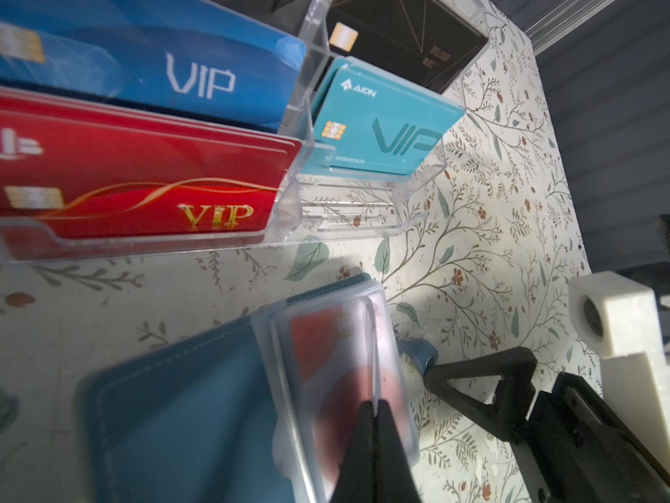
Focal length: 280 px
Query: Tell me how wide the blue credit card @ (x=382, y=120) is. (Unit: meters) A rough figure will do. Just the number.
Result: 0.05
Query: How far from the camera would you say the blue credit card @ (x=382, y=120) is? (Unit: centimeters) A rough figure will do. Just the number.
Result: 15
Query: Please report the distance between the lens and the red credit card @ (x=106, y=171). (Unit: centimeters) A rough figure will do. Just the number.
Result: 9
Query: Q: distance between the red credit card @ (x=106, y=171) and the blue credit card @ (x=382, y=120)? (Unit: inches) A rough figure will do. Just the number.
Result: 4
